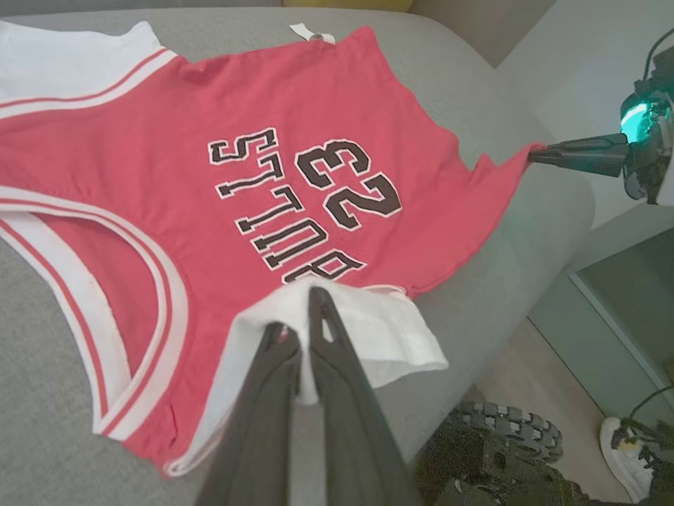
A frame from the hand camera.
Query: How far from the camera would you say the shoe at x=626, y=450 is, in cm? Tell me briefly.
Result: From the lens, the shoe at x=626, y=450 is about 77.6 centimetres away.
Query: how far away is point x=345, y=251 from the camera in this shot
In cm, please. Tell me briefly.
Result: The distance from the camera to point x=345, y=251 is 28.1 centimetres.
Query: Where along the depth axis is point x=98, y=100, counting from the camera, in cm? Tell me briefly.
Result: In this image, the depth of point x=98, y=100 is roughly 24.4 centimetres.
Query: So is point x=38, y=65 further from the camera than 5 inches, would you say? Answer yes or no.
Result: Yes
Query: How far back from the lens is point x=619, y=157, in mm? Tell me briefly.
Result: The distance from the camera to point x=619, y=157 is 307 millimetres.
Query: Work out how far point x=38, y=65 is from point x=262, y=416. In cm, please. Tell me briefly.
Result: distance from point x=38, y=65 to point x=262, y=416 is roughly 33.2 centimetres
